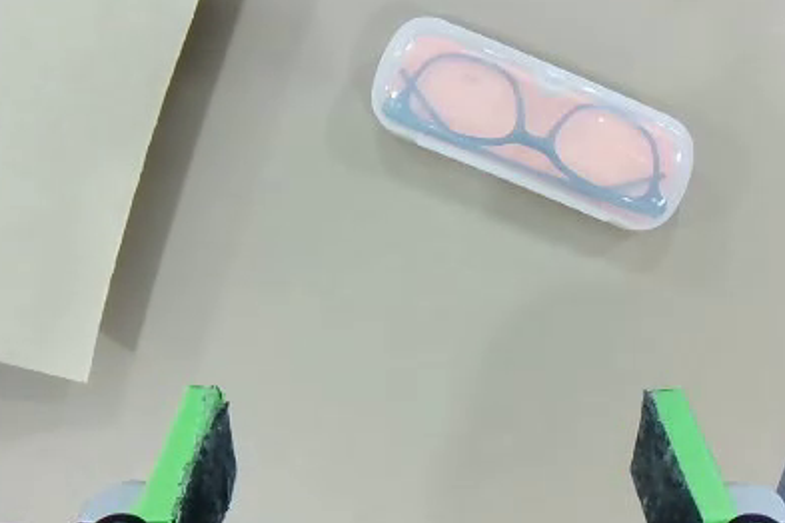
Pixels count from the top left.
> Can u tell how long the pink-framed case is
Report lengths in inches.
6.6 inches.
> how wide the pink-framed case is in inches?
2.5 inches.
